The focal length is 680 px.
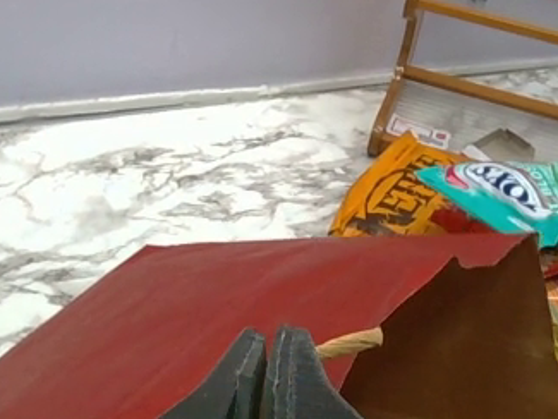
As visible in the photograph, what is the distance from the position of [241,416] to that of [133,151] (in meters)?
0.606

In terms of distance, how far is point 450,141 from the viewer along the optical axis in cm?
74.9

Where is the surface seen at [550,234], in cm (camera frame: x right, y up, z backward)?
(18.0, -1.7, -43.9)

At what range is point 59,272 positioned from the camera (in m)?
0.542

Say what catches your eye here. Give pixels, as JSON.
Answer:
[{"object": "bag", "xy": [143, 339]}]

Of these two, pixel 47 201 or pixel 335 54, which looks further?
pixel 335 54

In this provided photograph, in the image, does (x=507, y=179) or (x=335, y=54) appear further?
(x=335, y=54)

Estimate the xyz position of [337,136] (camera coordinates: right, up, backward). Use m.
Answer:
(0.064, 0.078, -0.740)

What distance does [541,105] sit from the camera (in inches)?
31.50

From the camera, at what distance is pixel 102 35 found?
2.329 feet

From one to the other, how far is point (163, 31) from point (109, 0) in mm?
66

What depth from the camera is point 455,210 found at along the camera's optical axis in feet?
1.764

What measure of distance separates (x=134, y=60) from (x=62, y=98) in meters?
0.087

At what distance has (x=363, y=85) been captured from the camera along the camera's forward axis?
84.2cm

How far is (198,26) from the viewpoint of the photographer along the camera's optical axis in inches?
29.28

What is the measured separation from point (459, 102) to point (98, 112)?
42.1 cm

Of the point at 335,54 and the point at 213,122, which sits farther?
the point at 335,54

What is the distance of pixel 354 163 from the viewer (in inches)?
27.66
